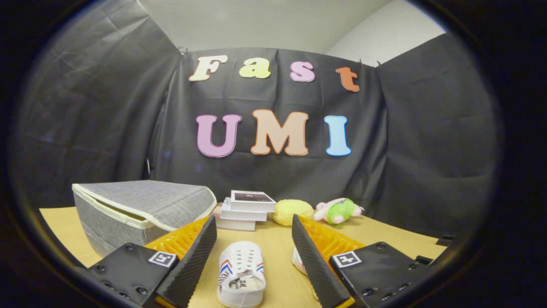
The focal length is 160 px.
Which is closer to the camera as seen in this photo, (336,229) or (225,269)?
(225,269)

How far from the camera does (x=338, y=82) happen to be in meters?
1.198

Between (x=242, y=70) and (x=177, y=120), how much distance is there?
673 millimetres

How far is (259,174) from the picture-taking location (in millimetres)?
1058

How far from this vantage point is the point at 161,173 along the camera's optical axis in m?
0.919

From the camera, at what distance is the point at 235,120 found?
106.6cm

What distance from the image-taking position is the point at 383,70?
3.632 ft

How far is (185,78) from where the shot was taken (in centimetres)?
105.2

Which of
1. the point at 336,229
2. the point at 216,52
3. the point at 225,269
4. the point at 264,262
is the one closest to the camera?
the point at 225,269

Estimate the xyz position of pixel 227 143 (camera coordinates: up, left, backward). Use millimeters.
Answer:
(76, 303, -1046)

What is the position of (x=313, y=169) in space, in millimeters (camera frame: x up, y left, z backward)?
(-119, -270, -1082)

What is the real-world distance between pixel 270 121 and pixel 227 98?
36.8 cm

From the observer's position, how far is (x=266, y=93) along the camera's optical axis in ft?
3.688

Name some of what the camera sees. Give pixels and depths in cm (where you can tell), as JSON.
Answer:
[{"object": "yellow soft toy", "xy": [292, 211]}, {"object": "wooden table", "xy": [387, 238]}, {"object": "white canvas shoe", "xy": [241, 274], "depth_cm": 20.9}, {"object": "grey fabric storage box", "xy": [136, 213]}]

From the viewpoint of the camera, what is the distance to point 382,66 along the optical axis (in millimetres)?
1105

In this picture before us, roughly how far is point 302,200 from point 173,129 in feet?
3.389

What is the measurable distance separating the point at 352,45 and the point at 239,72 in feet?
5.070

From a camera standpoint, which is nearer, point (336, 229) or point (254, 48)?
point (336, 229)
